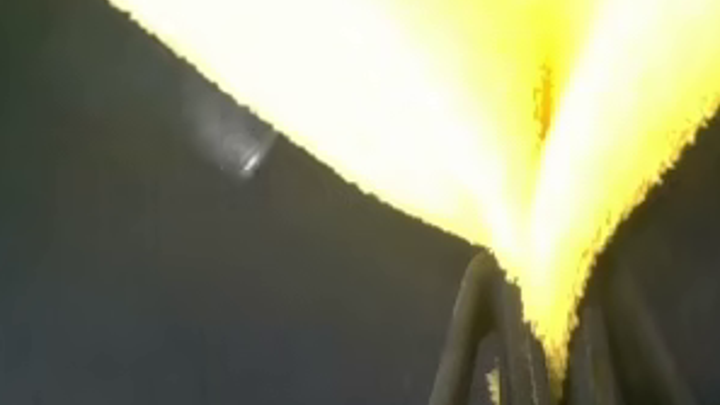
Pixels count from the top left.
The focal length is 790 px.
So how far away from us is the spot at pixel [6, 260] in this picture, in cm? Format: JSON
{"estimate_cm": 22}
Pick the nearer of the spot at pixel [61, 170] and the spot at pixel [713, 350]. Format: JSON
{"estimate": "spot at pixel [713, 350]"}
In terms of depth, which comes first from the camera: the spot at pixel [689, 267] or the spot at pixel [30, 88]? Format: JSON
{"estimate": "spot at pixel [689, 267]"}
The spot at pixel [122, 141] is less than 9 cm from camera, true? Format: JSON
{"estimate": false}
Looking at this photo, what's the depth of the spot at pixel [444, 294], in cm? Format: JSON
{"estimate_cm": 18}
